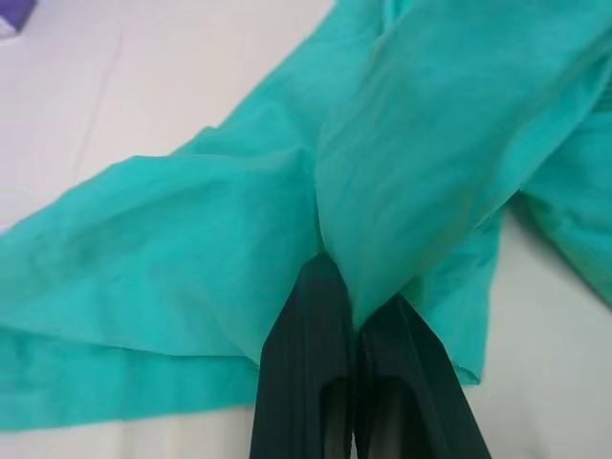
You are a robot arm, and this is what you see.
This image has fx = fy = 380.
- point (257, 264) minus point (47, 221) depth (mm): -42
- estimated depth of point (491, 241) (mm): 131
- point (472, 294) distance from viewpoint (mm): 124
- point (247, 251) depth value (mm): 109
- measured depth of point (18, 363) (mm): 154
